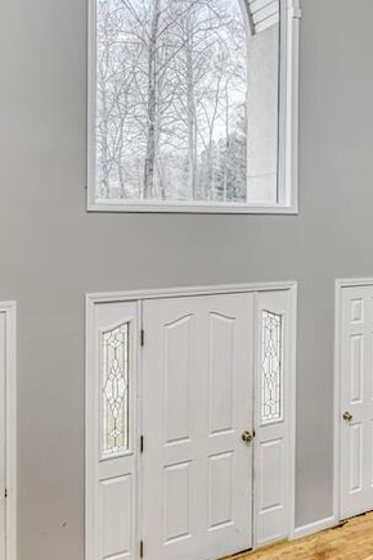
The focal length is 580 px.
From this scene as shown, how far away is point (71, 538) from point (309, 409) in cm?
188

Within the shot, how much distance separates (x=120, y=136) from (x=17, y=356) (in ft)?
5.11

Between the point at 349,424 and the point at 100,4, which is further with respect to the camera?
the point at 349,424

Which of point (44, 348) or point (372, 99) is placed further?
point (372, 99)

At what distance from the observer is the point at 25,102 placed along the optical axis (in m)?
3.49

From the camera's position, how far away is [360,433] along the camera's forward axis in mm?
4807

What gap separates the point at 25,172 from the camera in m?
3.52

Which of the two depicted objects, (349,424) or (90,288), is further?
(349,424)

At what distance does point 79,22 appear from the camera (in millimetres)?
3580

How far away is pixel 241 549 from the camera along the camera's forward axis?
14.4ft

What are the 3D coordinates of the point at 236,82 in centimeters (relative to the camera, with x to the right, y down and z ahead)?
(39, -153, 437)

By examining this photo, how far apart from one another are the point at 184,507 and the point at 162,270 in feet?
5.39

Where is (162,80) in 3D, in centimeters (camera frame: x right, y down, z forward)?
(-16, -143, 408)

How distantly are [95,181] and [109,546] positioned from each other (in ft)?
7.62

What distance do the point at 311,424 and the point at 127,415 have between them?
150cm

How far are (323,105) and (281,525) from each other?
322 centimetres

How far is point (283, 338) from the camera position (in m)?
4.42

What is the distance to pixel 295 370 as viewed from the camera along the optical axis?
4.46m

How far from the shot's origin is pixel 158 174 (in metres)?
4.13

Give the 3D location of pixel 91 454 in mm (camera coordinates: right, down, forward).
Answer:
(-568, 1067, 3849)

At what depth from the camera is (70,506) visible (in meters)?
3.83
